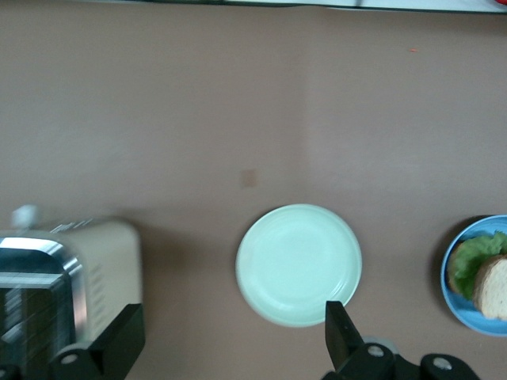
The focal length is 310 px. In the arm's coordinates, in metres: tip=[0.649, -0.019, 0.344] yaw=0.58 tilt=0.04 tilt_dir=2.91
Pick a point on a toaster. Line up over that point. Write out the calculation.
Toaster: pixel (71, 275)
Spot straight below the gripper: (256, 217)
Offset right in the picture ≈ -0.203 m
Offset up in the picture ≈ -0.036 m
Picture right, in the arm's axes = (cos(yaw), sin(yaw)) = (cos(0.58), sin(0.58)) = (0.836, 0.548)
Picture up, in the arm's axes = (-sin(yaw), cos(yaw)) = (-0.548, 0.836)
Move = offset right × picture right + offset up × picture up = -0.203 × (0.836, 0.548) + (-0.036) × (-0.548, 0.836) = (-0.150, -0.141) m
Goal = tip + move = (0.649, -0.019) + (-0.150, -0.141) = (0.499, -0.160) m
Length of the move = √((-0.150)² + (-0.141)²) = 0.206 m
Lined up before moving (within 0.02 m)? 0.206 ≥ 0.02, so no
